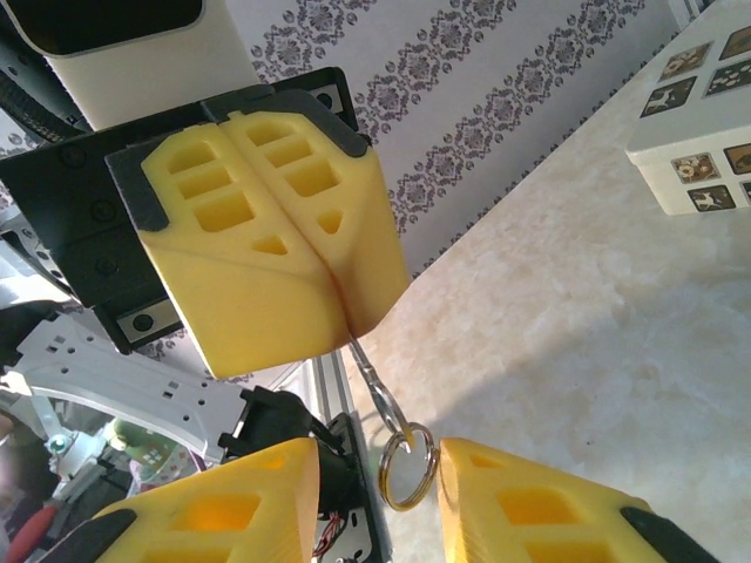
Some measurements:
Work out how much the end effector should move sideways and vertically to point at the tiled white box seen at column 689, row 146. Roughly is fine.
25 cm to the right / 2 cm up
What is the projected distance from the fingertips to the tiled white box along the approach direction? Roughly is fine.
30 cm
